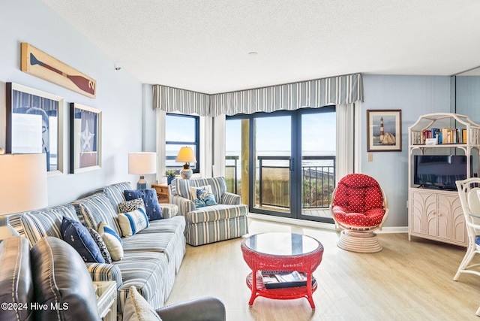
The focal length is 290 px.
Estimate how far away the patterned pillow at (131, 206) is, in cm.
314.5
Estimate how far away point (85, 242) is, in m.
1.888
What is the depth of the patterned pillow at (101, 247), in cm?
207.8
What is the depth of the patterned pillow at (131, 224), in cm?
293.0
